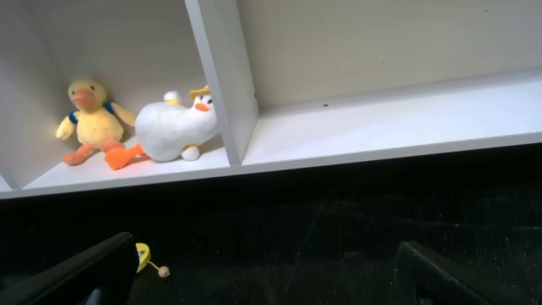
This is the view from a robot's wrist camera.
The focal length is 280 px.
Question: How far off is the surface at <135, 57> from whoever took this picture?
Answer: 45 cm

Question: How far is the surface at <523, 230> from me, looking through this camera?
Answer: 28 cm

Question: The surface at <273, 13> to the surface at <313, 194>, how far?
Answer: 28 cm

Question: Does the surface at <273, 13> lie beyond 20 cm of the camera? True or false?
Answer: true

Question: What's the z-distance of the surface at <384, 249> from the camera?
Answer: 29 cm

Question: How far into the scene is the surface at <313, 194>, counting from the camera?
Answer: 39 cm

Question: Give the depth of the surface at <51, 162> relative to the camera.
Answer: 42 cm

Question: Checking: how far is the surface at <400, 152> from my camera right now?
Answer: 29 cm

